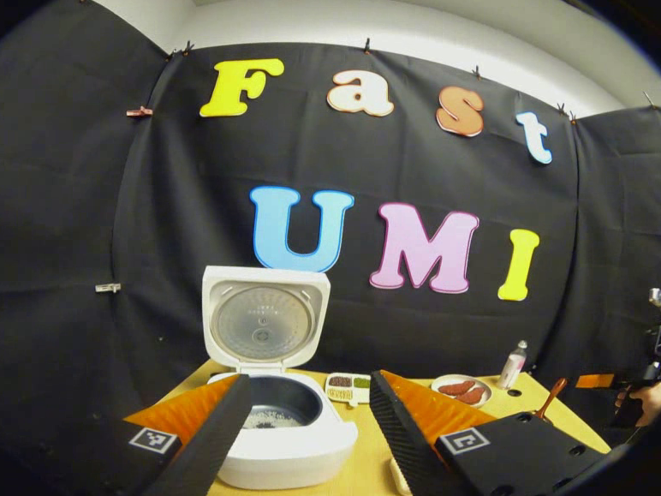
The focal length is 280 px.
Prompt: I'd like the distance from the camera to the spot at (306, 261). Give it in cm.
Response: about 85.2 cm

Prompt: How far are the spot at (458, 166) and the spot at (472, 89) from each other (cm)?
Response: about 41.4 cm

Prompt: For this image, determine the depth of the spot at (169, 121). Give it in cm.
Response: about 77.9 cm

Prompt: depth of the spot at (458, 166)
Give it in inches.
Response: about 32.3 in

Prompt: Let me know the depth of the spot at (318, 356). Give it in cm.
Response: about 86.0 cm

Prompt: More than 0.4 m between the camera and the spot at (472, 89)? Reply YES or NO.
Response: YES

